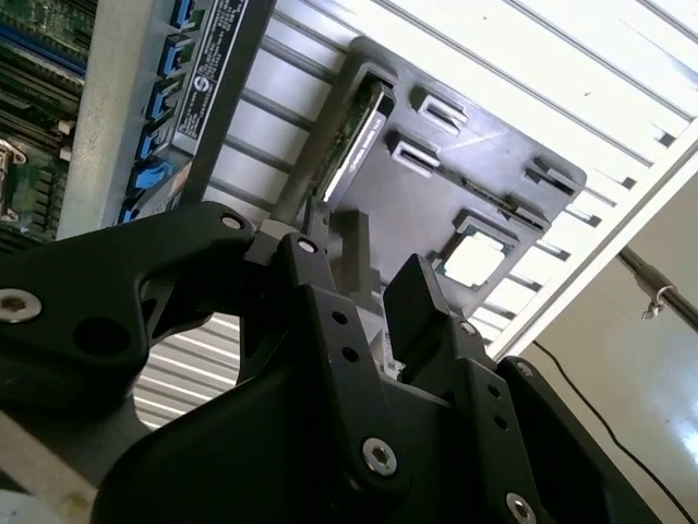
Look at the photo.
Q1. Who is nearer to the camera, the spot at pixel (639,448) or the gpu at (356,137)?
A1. The nearer one is the gpu at (356,137).

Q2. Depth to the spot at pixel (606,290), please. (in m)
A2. 1.520 m.

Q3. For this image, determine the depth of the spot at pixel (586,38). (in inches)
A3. About 11.9 in from the camera.

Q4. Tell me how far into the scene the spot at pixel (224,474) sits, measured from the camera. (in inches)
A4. Estimated at 2.3 in.

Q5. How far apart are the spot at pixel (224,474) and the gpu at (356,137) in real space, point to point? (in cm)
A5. About 23.1 cm, straight-line.

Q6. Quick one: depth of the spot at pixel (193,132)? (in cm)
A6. The spot at pixel (193,132) sits about 31.8 cm away.

